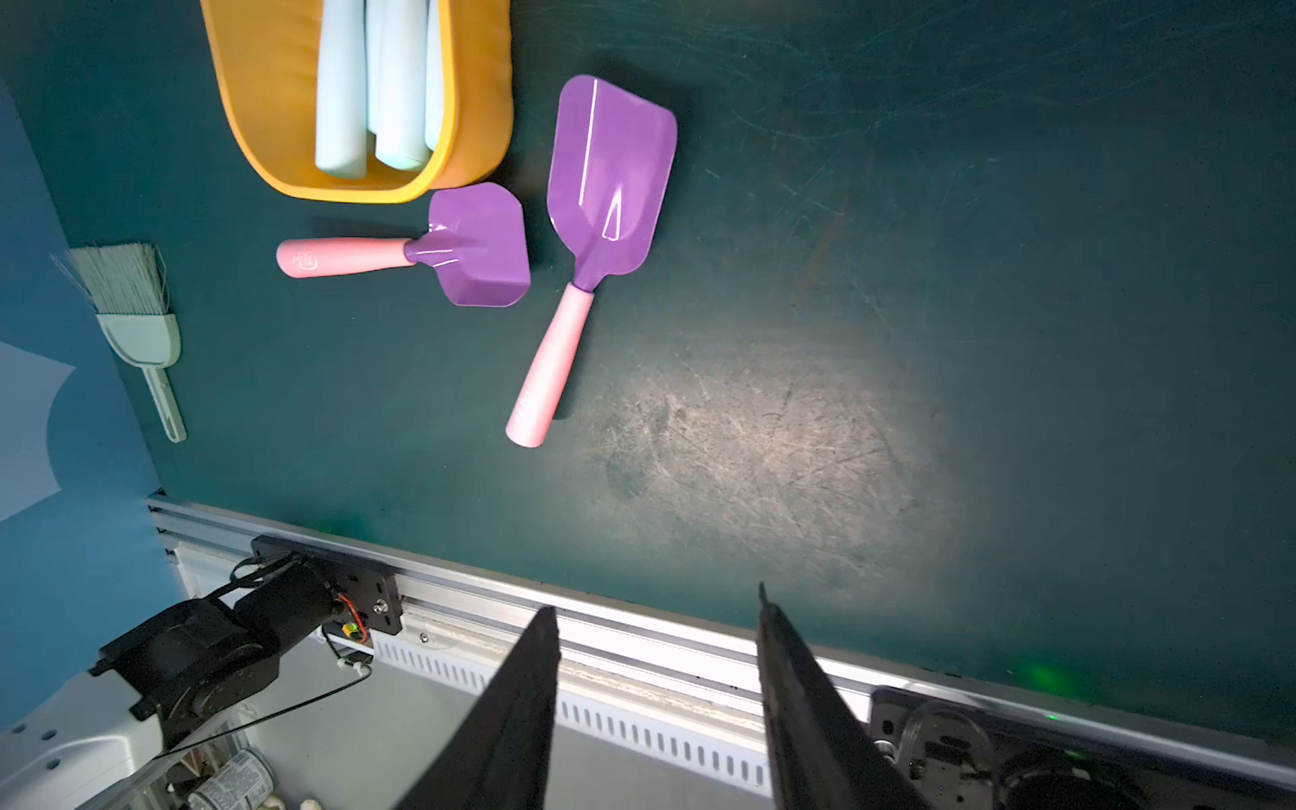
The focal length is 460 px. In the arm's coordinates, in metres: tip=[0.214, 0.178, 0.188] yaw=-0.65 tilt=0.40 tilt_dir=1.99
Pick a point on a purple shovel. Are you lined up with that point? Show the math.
Purple shovel: pixel (470, 246)
Going straight down, the gripper lands at: (764, 391)
Offset right in the image ≈ -0.185 m
Offset up in the image ≈ 0.074 m
Image right, in the arm's axes = (cos(yaw), sin(yaw)) = (cos(-0.65), sin(-0.65)) = (0.796, -0.605)
Image up, in the arm's axes = (-sin(yaw), cos(yaw)) = (0.605, 0.796)
Move = offset right × image right + offset up × image up = -0.185 × (0.796, -0.605) + 0.074 × (0.605, 0.796) = (-0.102, 0.171) m
Target = tip + move = (0.214, 0.178) + (-0.102, 0.171) = (0.112, 0.349) m
Distance to move = √((-0.102)² + 0.171²) = 0.199 m
Lined up (within 0.02 m)? 0.199 ≥ 0.02, so no
